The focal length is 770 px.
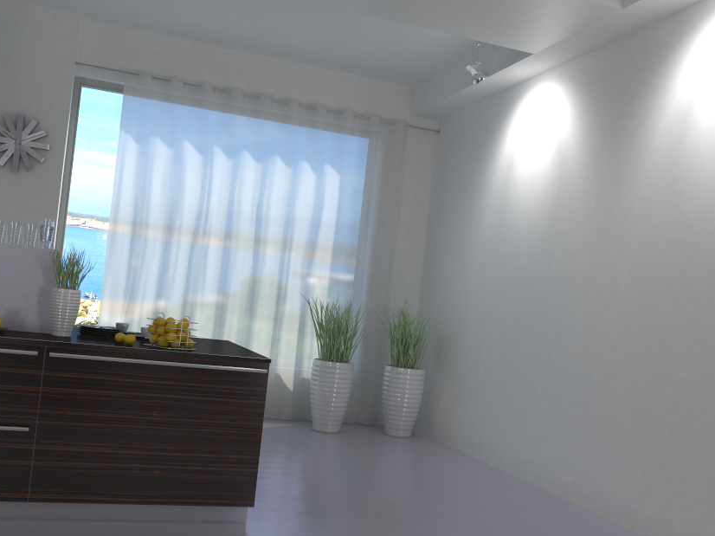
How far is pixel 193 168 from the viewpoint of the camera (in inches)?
283

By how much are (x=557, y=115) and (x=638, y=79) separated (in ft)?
2.99

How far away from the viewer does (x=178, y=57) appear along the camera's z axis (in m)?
7.23

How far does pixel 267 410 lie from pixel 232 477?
3554 millimetres

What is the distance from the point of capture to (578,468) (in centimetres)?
521

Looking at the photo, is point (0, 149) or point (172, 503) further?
point (0, 149)

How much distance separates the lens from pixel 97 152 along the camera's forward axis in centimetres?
709

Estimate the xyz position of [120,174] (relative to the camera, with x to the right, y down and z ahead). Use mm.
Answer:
(-2167, -855, 6989)

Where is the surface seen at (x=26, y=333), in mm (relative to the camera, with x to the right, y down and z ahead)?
(-1676, 333, 3827)

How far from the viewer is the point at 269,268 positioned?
742cm

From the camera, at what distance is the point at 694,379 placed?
4355mm

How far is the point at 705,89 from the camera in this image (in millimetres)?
4567

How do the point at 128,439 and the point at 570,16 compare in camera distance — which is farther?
the point at 570,16

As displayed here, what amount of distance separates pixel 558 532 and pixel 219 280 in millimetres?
3968

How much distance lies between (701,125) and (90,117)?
16.9ft

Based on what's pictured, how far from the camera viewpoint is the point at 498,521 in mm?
4515

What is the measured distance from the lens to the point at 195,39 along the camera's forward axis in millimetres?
7201

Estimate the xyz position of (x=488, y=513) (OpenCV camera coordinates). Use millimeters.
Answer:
(800, 1501, 4673)

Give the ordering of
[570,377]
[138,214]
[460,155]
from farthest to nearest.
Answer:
[460,155]
[138,214]
[570,377]

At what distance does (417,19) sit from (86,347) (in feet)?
10.6

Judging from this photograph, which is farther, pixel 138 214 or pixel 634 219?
pixel 138 214

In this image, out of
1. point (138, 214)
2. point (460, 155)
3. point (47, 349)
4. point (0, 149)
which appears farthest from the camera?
point (460, 155)

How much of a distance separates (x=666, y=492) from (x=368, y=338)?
3.77 metres
